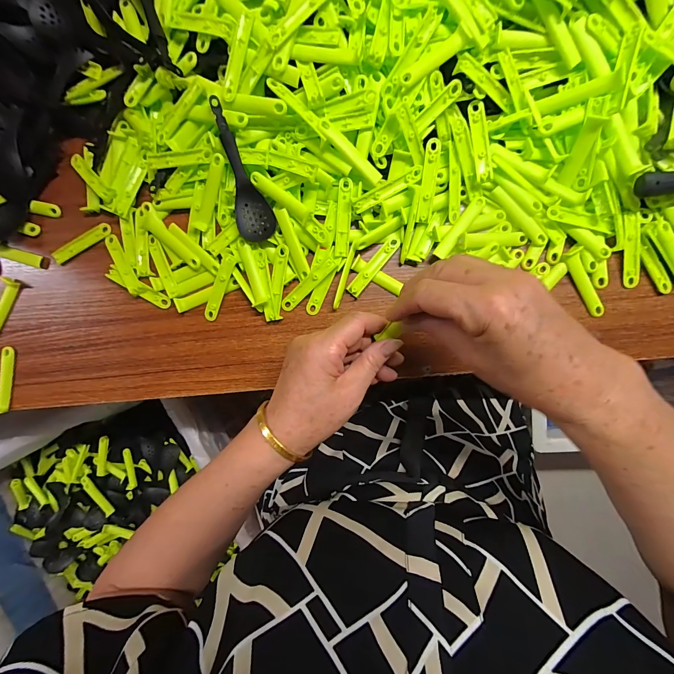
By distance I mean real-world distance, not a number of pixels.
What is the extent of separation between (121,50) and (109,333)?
290 mm

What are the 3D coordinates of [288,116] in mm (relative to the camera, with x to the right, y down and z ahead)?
(-46, -209, 306)

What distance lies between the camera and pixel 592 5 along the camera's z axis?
0.936 feet

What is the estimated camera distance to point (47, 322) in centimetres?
38.0

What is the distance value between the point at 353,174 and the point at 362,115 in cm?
5.1

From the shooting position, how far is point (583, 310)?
0.341 meters

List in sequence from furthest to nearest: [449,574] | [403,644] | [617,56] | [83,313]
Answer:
[83,313] → [617,56] → [449,574] → [403,644]

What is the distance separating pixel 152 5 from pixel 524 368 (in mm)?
460

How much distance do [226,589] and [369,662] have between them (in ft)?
0.312

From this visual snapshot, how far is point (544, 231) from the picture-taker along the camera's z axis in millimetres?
330

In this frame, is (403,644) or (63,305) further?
(63,305)

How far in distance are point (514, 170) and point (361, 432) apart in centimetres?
33.9

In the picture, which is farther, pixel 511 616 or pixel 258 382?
pixel 258 382

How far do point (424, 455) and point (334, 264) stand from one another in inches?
9.27

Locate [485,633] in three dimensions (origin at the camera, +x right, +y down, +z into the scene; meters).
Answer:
(0.080, 0.160, 0.174)

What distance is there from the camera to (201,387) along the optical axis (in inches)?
14.53

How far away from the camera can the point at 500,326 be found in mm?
189

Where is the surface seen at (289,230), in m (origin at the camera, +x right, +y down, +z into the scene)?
(-0.049, -0.110, 0.335)

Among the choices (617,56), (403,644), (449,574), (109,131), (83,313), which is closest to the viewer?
(403,644)

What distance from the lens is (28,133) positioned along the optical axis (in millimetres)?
347

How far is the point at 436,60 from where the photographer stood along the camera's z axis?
0.294 meters

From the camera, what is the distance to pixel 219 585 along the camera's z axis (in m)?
0.205
